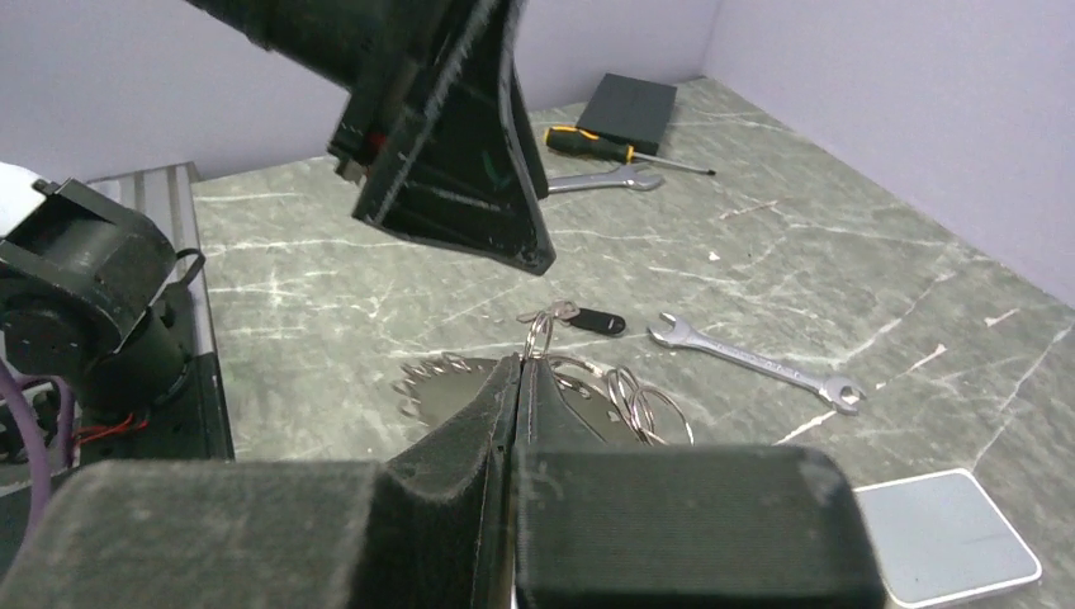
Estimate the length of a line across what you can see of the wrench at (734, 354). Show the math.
True span: about 14.4 cm
Edge pixels: (670, 330), (846, 396)
Span in pixels = sqrt((846 - 670)^2 + (396 - 330)^2) = 188 px
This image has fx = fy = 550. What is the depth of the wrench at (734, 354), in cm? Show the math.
Depth = focal length * true span / span in pixels = 550 * 14.4 / 188 = 42.1 cm
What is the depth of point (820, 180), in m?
0.640
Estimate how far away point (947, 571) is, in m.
0.316
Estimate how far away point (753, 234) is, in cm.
56.2
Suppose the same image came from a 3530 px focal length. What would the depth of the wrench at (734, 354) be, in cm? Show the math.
Depth = focal length * true span / span in pixels = 3530 * 14.4 / 188 = 270.4 cm
